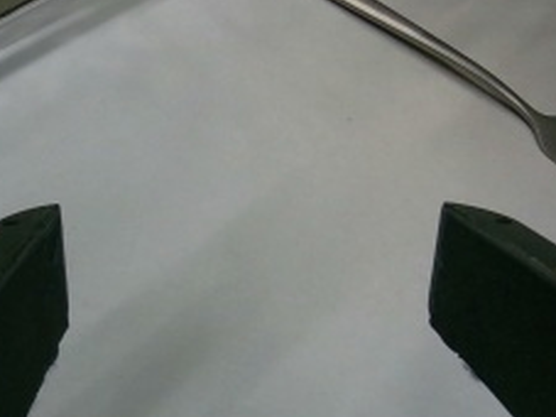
Depth reading at point (x=324, y=131), in cm? -> 19.6 centimeters
distance from camera to point (x=45, y=96), in cm? -> 17.4 centimeters
Measure how far point (x=99, y=87) and point (x=324, y=131) are from each other. (in cm) -> 8.2 centimeters
Work out whether point (x=131, y=329) or point (x=187, y=99) is the more distant one. -> point (x=187, y=99)
